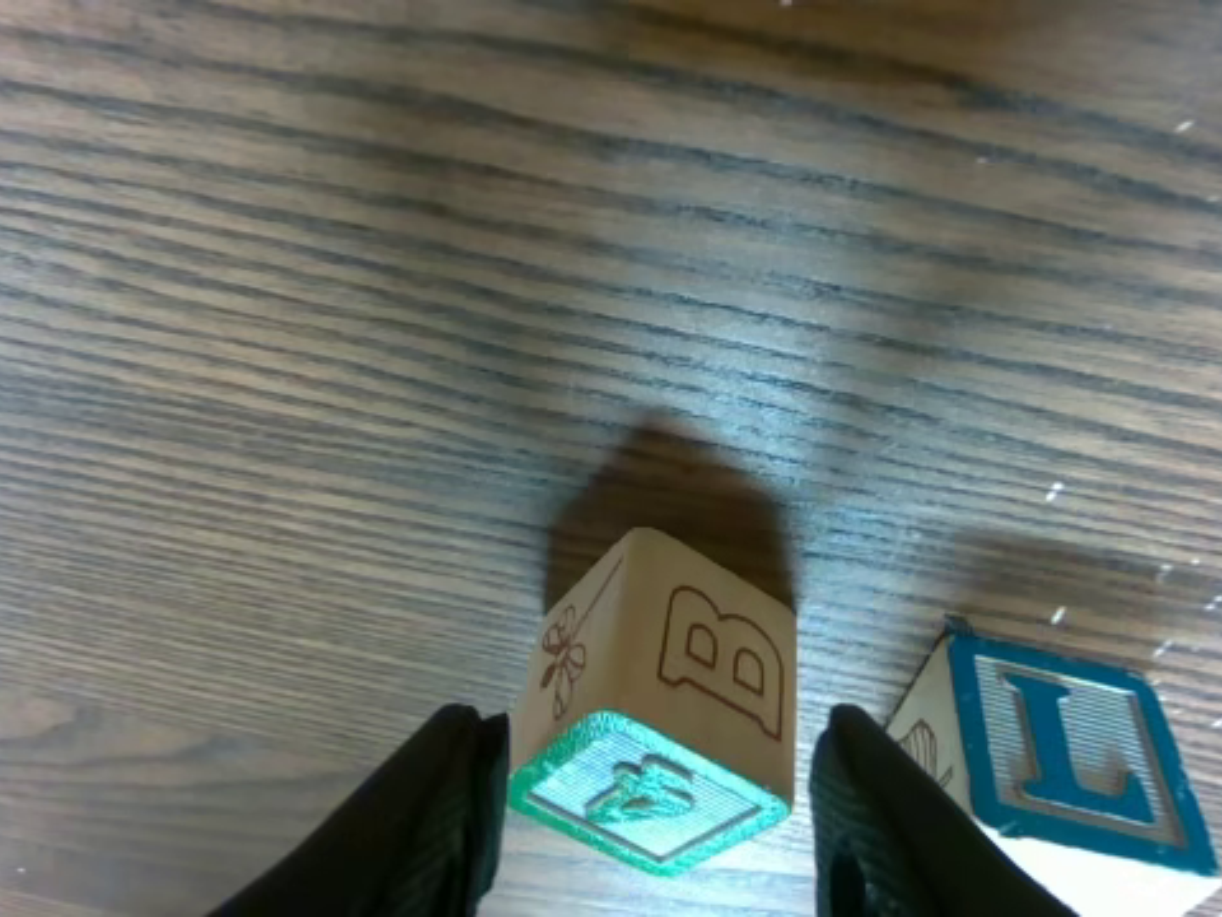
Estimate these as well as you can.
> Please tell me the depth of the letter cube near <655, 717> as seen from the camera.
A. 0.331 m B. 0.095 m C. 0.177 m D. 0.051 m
B
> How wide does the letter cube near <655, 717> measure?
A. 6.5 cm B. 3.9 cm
B
